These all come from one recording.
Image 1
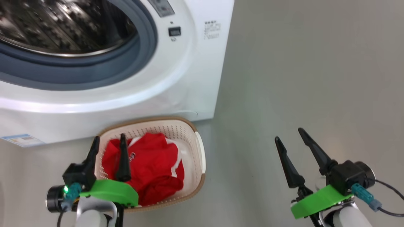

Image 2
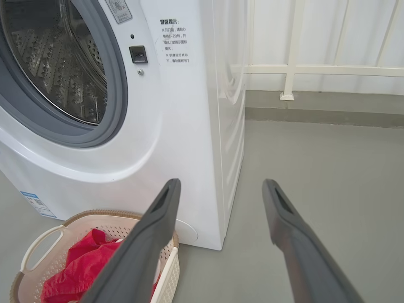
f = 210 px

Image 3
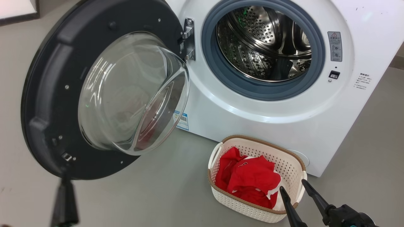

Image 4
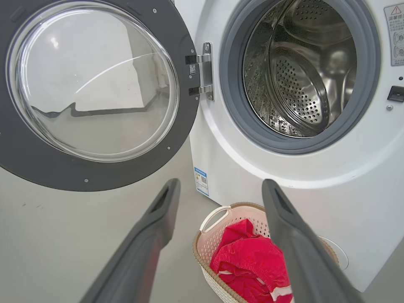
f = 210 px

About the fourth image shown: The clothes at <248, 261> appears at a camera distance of 0.441 metres.
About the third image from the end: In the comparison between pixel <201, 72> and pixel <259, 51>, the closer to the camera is pixel <201, 72>.
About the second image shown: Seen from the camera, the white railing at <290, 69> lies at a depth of 1.087 metres.
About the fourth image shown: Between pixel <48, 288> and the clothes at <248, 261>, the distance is 0.569 metres.
